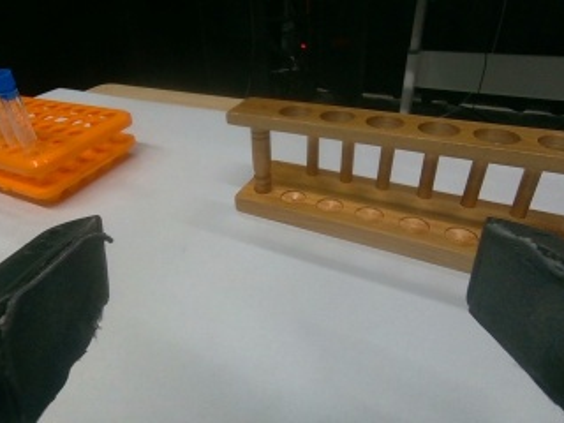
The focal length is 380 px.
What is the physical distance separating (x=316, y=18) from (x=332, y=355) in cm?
211.6

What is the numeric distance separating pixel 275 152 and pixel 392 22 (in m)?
1.883

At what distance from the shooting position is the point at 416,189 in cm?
30.4

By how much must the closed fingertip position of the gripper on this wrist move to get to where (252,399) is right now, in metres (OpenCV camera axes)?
(-0.013, 0.084, 0.074)

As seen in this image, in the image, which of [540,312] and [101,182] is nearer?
[540,312]

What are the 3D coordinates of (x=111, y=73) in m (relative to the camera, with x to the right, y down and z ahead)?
(-0.710, -0.579, 1.534)

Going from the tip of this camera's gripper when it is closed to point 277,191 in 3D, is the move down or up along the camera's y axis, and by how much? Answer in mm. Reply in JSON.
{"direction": "up", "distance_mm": 25}

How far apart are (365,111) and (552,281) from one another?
201 mm

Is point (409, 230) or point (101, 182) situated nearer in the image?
point (409, 230)

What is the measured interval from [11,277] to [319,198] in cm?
25.3

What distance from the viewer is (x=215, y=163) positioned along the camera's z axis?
38.6cm

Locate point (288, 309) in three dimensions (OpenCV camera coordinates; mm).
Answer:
(3, 59, 232)

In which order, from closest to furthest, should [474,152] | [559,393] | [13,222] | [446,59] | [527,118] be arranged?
[559,393], [474,152], [13,222], [446,59], [527,118]

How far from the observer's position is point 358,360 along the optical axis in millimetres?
204

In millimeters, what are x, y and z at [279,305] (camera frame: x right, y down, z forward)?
(-2, 58, 234)

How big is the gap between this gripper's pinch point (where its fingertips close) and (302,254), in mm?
161

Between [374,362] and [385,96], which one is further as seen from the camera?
[385,96]

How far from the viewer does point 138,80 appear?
1.563m

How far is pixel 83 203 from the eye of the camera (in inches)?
13.09

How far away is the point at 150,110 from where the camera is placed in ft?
1.688

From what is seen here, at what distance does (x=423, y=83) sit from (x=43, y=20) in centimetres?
146.5

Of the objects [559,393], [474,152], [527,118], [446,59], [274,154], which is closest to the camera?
[559,393]

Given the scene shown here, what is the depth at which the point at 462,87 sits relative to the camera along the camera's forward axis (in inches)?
63.06

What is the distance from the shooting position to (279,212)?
0.296 meters

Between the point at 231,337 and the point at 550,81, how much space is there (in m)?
1.687

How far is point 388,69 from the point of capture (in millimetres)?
2121

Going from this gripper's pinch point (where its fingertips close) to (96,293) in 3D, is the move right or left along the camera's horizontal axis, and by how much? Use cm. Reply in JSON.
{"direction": "left", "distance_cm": 3.8}
